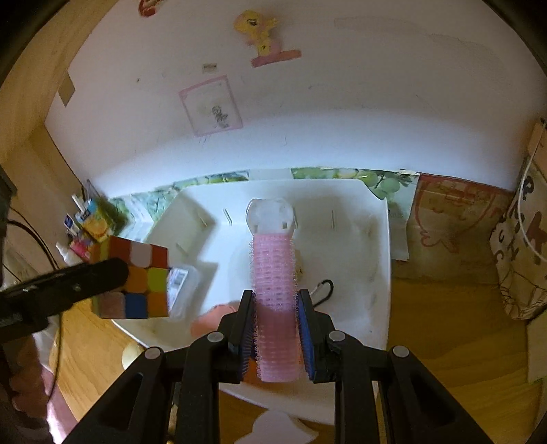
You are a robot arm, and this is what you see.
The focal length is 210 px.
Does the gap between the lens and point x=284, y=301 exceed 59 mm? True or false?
True

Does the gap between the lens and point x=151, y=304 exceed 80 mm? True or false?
True

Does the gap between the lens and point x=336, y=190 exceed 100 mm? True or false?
True

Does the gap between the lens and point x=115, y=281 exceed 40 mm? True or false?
True

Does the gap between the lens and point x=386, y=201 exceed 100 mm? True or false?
True

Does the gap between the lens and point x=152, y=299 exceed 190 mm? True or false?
False

